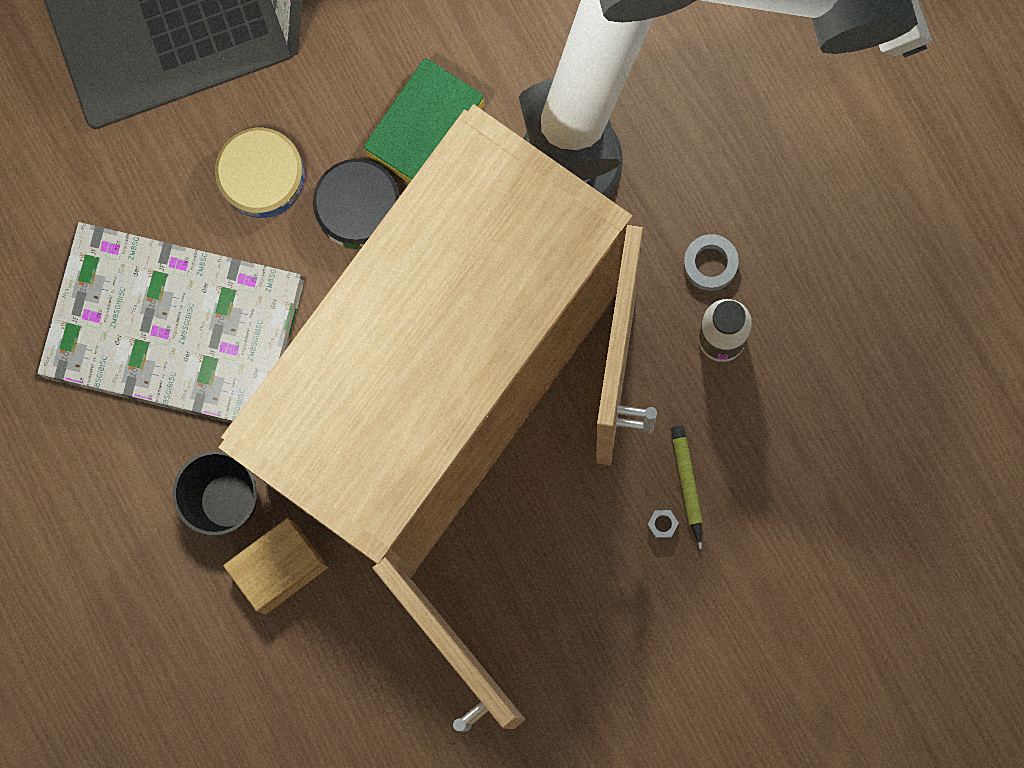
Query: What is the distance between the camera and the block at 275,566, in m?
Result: 2.29 m.
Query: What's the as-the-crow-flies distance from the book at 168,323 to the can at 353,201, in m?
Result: 0.21 m.
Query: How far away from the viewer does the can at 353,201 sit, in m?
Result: 2.38 m.
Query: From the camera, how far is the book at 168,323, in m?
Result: 2.37 m.
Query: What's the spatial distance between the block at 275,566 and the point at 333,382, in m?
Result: 0.29 m.
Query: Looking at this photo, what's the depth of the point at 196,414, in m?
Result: 2.38 m.
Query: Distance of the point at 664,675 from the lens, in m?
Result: 2.34 m.
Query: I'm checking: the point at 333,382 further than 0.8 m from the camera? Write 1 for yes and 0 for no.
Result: 1
